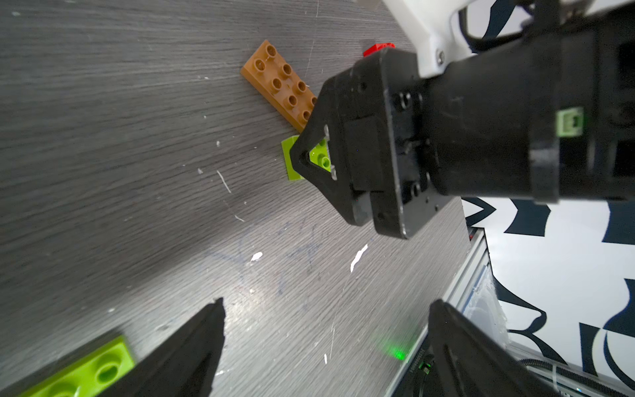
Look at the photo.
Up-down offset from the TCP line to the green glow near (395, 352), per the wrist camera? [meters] 0.192m down.
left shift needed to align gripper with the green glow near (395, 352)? No.
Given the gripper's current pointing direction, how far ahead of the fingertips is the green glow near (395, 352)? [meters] 0.093m.
